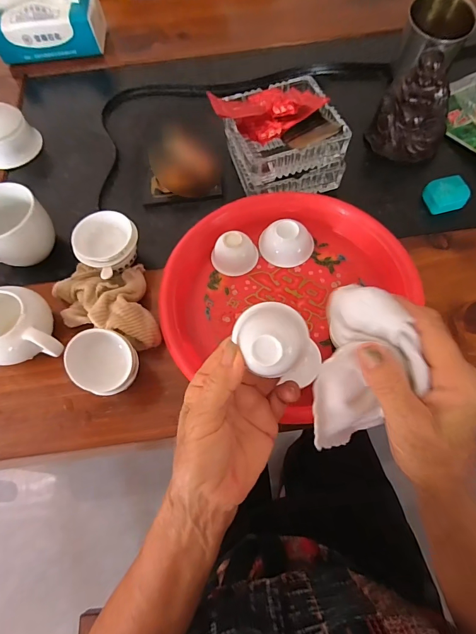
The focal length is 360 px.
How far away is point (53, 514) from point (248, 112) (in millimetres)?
1080

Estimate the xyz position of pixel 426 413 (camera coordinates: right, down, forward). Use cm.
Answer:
(11.1, 5.8, 20.7)

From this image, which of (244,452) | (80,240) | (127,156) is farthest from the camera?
(127,156)

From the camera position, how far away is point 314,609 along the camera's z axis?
11.41 inches

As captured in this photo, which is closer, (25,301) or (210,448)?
(210,448)

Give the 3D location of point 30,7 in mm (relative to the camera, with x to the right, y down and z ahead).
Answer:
(-305, -456, 566)

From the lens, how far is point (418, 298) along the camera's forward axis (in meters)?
0.355

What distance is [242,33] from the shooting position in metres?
0.624

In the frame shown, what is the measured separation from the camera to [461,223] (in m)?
0.429

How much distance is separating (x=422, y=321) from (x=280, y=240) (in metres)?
0.214

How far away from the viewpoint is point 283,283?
0.397 meters

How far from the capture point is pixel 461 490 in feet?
0.673

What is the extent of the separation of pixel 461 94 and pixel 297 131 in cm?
25.3

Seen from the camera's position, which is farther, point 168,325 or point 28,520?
point 28,520

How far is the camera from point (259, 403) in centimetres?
27.0

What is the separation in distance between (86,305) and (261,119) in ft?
0.947

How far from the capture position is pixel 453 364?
8.13 inches

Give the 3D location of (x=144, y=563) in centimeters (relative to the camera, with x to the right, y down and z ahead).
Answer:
(-6.7, 17.8, 25.3)

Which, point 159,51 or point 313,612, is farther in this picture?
point 159,51

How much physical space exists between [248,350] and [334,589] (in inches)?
9.80

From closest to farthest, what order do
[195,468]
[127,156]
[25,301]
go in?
1. [195,468]
2. [25,301]
3. [127,156]

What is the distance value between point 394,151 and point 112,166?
1.240ft

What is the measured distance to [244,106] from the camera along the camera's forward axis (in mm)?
435
